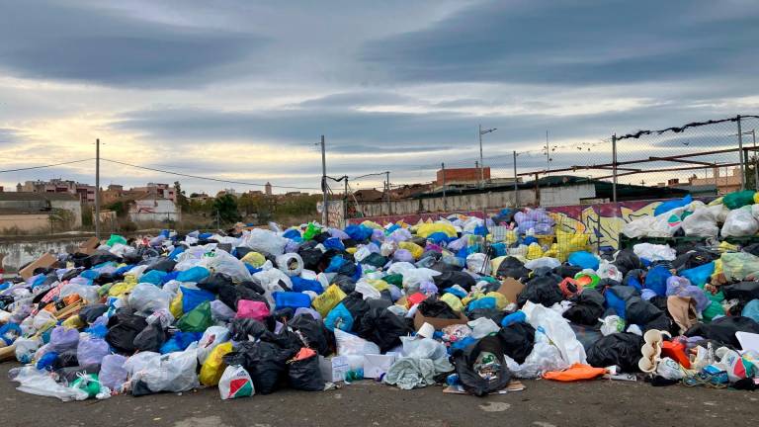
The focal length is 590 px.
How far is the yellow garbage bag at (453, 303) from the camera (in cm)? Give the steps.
Edge pixels: (443, 294), (463, 309)
True size ≈ 31.2 cm
Apparent size = √((463 - 443)² + (309 - 294)²) = 25 px
Depth = focal length · true size / apparent size = 590 · 31.2 / 25 = 736.3 cm
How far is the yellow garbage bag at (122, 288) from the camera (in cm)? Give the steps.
Edge pixels: (108, 292), (136, 284)
True size ≈ 40.6 cm
Apparent size = √((136 - 108)² + (292 - 284)²) = 29 px
Depth = focal length · true size / apparent size = 590 · 40.6 / 29 = 826.0 cm
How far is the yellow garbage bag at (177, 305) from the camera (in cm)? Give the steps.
Edge pixels: (179, 289), (179, 317)
True size ≈ 31.5 cm
Apparent size = 317 - 289 = 28 px
Depth = focal length · true size / apparent size = 590 · 31.5 / 28 = 663.8 cm
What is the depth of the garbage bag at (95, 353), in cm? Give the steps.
Edge pixels: (76, 351), (110, 351)
True size ≈ 33.9 cm
Apparent size = 110 - 76 = 34 px
Depth = focal length · true size / apparent size = 590 · 33.9 / 34 = 588.3 cm
